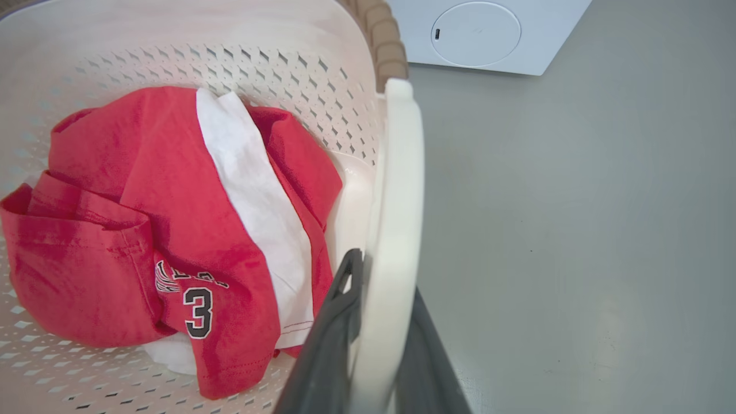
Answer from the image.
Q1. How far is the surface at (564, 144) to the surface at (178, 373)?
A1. 305 mm

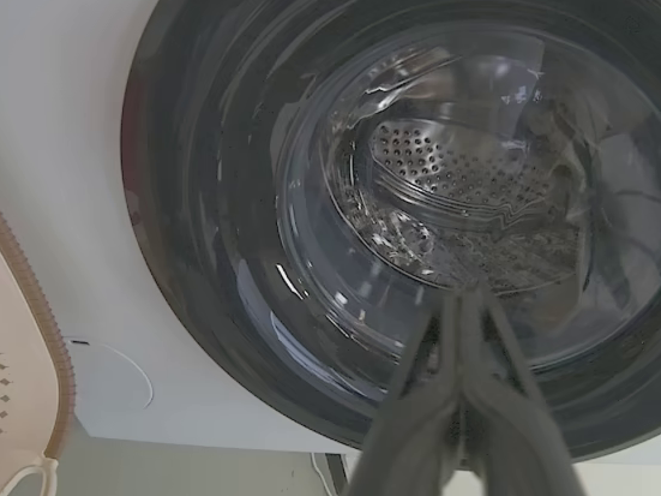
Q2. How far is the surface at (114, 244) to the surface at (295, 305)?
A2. 156 mm

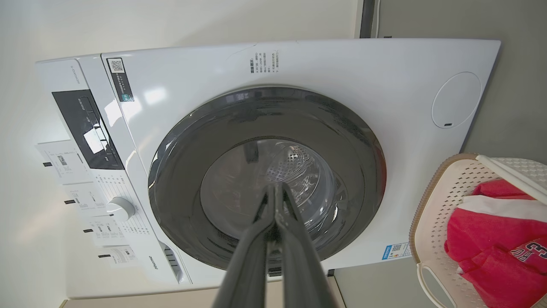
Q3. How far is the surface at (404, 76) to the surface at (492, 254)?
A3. 349 mm

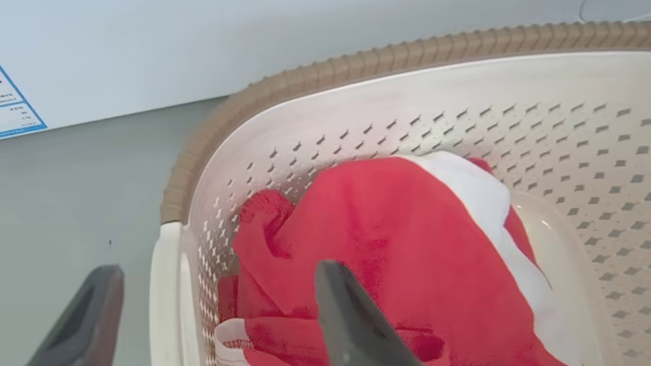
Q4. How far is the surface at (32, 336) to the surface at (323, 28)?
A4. 256 mm

